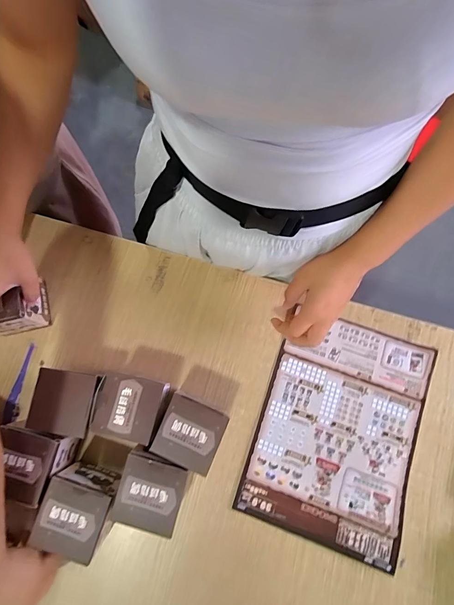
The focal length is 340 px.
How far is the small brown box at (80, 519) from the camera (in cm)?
40.9
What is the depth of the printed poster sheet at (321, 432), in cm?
46.7
